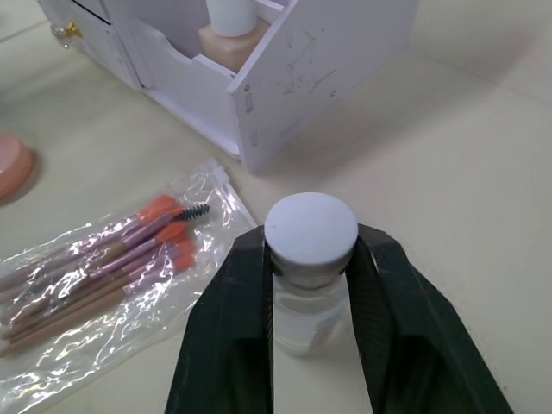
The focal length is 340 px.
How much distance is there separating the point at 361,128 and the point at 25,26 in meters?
0.358

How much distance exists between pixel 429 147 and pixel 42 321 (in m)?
0.250

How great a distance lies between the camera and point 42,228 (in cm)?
20.8

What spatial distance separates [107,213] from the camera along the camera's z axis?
0.211 metres

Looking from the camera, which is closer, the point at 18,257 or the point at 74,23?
the point at 18,257

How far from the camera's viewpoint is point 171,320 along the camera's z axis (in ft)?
0.566

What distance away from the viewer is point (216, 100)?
0.646 feet

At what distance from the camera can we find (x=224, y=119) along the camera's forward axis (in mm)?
204

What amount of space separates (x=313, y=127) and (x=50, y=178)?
0.186 metres

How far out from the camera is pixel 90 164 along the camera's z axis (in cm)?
23.5

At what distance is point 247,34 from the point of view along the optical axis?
180 mm

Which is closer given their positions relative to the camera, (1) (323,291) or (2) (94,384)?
(1) (323,291)

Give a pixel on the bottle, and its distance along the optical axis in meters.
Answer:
[309, 297], 0.093 meters

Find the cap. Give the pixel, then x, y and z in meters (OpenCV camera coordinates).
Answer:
(310, 230), at (0.008, 0.007, 0.082)

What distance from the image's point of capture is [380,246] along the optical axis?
7.7 centimetres

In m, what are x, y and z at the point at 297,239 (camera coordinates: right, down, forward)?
(0.005, 0.008, 0.081)

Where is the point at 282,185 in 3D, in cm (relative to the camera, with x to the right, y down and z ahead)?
(0.4, -1.1, 21.5)

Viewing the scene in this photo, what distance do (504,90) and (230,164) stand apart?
209mm
